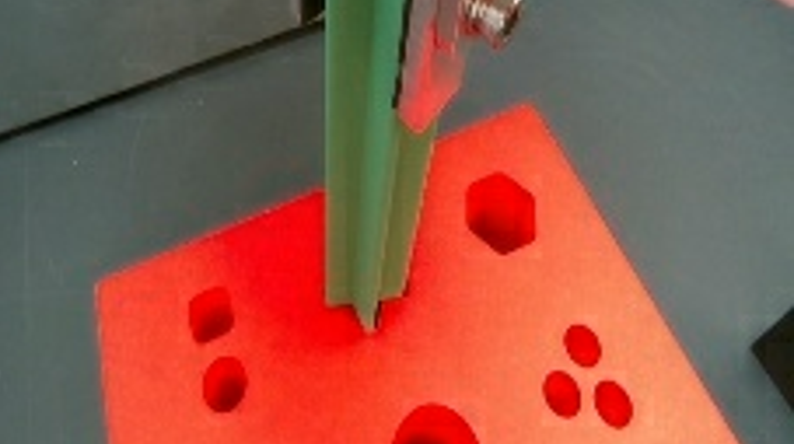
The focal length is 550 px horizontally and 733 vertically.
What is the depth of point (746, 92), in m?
0.363
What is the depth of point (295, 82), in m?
0.371
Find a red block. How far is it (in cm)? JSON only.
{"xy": [526, 358], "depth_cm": 22.7}
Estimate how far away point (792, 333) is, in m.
0.258
